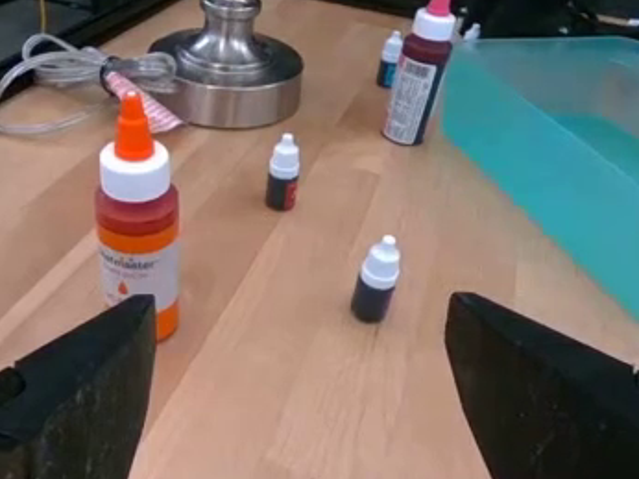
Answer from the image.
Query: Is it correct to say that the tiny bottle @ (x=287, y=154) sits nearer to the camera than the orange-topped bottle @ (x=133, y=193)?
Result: no
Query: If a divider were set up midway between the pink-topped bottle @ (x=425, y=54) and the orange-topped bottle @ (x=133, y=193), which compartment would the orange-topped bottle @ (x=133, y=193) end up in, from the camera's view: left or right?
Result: left
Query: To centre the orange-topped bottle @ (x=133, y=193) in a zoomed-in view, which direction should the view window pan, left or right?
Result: left
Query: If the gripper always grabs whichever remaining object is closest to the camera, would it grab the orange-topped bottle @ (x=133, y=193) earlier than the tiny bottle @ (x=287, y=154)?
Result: yes
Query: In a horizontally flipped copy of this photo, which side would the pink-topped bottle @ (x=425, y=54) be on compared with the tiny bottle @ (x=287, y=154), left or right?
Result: left
